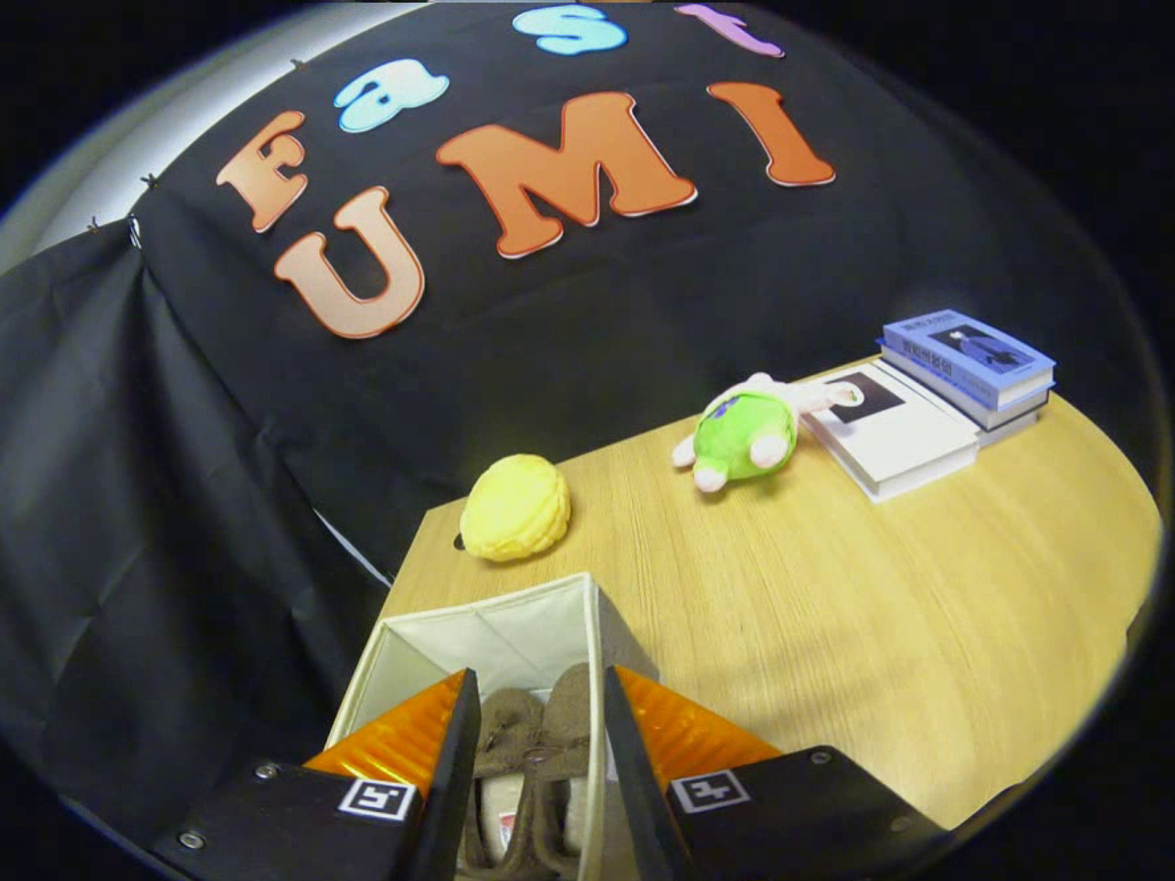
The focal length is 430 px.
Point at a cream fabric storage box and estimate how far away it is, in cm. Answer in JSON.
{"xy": [525, 604], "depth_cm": 28.2}
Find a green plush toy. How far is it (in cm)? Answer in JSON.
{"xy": [742, 433], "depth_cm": 43.8}
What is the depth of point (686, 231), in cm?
56.2
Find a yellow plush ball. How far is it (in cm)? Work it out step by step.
Position in the image: (513, 508)
Edges: (462, 508), (571, 508)
Size in pixels = 571 - 462 = 109 px
True size ~ 14.5 cm
Depth = focal length * true size / size in pixels = 430 * 14.5 / 109 = 57.2 cm
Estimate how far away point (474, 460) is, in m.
0.897
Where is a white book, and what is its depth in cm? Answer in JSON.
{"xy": [894, 431], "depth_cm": 38.4}
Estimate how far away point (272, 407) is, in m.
0.856
